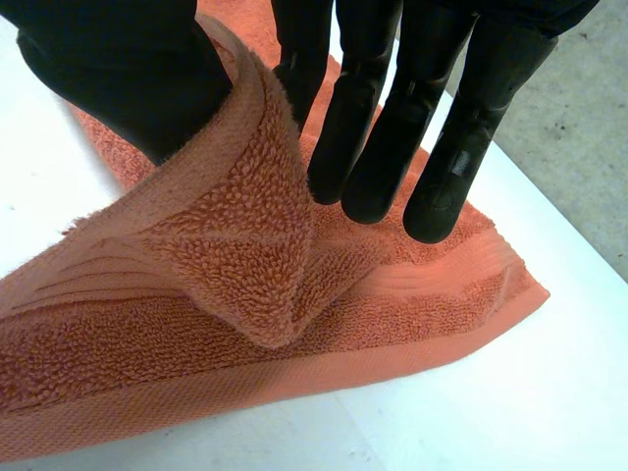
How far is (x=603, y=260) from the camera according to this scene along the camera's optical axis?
0.55 m

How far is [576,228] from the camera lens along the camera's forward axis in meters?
0.56

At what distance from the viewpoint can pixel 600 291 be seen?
1.534 ft

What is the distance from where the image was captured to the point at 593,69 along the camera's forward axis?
510 mm

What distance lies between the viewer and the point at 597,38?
500 mm

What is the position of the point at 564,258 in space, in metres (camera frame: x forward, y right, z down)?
(0.474, 0.315, 0.033)

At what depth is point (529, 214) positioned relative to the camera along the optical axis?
1.645 feet

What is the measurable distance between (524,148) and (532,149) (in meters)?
0.01

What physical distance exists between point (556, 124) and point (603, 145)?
6.6 centimetres

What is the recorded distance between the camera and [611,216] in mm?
533

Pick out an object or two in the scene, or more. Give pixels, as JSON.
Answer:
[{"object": "towel", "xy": [245, 293]}]

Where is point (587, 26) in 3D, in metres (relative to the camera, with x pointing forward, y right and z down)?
(0.503, 0.363, -0.271)

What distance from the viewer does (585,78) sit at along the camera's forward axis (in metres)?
0.52
